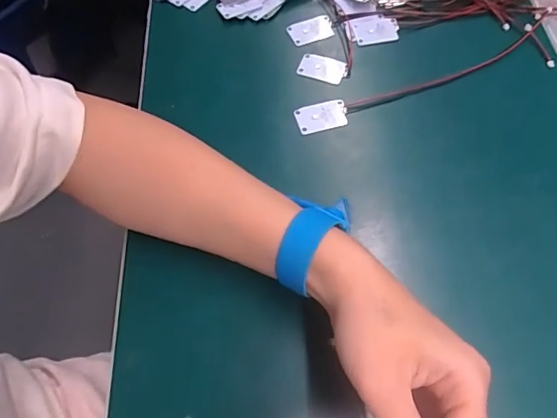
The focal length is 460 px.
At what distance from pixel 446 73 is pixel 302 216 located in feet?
0.671

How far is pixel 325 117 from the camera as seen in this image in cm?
34.8

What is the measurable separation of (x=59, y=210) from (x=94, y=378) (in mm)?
290

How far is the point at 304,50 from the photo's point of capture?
15.09 inches

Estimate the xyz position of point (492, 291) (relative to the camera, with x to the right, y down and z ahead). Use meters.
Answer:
(0.132, 0.050, 0.276)

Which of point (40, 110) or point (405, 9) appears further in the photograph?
point (405, 9)

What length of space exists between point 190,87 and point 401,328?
0.260 metres

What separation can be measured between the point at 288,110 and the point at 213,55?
8.3 cm

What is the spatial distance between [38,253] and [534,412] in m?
0.625

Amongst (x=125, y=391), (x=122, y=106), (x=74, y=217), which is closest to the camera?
(x=125, y=391)

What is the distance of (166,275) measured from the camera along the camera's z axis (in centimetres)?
29.0

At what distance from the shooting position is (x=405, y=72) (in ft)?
1.199

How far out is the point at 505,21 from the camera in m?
0.388

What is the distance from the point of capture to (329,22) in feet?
1.292

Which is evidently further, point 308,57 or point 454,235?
point 308,57

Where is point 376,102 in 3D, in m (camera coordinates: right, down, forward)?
(0.078, -0.083, 0.353)

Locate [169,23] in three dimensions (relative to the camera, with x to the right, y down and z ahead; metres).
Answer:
(-0.093, -0.161, 0.406)

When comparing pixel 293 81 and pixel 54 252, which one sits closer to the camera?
pixel 293 81

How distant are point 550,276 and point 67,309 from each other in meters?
0.615

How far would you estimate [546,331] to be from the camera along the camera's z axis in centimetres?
26.4

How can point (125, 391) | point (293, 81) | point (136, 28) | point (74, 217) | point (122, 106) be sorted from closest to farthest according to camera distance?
1. point (125, 391)
2. point (122, 106)
3. point (293, 81)
4. point (74, 217)
5. point (136, 28)

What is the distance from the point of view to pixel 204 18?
405 millimetres

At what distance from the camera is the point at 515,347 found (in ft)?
0.865
